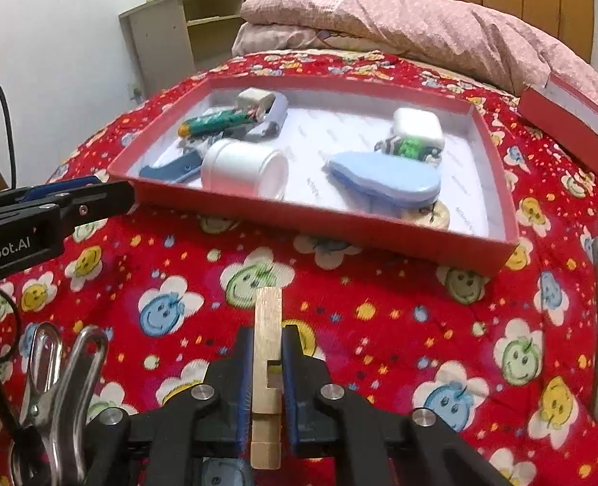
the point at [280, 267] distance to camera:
7 inches
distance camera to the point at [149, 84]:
50 inches
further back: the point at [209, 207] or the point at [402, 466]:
the point at [209, 207]
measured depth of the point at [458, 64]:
22 inches
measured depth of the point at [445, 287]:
6 inches
